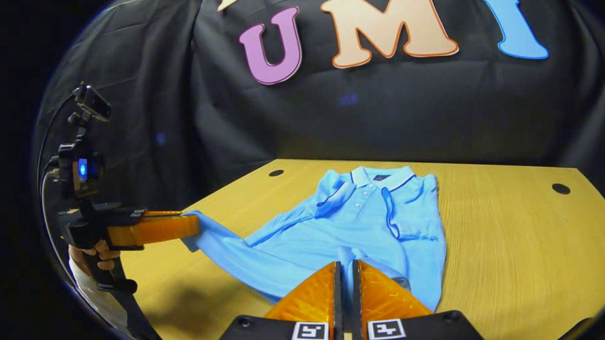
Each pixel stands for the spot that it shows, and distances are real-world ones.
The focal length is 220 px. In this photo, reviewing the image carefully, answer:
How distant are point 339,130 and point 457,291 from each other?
584mm

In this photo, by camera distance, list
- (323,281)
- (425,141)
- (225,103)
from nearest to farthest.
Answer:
(323,281) → (425,141) → (225,103)

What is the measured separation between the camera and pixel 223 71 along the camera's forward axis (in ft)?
2.49

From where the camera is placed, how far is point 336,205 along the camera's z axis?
0.42 m

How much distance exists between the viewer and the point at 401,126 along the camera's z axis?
21.45 inches

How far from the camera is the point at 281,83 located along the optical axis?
0.67 m

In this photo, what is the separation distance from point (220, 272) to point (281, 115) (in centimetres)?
59.4

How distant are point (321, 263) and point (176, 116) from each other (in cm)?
92.7

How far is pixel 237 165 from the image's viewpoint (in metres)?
0.95

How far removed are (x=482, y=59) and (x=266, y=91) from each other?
2.294 ft

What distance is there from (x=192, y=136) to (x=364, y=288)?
104.2 cm

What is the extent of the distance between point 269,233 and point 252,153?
572mm

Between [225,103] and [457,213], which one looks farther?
[225,103]

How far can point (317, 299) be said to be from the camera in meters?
0.09

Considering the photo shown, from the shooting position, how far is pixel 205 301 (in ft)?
0.80

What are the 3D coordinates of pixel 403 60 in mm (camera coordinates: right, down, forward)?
(252, -341, 448)

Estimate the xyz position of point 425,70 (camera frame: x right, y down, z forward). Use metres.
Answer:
(0.307, -0.305, 0.430)

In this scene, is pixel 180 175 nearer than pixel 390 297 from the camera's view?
No

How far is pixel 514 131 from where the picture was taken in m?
0.35

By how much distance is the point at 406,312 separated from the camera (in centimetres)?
6.6

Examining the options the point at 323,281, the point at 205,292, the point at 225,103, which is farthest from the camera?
the point at 225,103

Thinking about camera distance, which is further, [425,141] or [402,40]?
[425,141]

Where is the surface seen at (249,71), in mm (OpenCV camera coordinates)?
(-219, -413, 702)
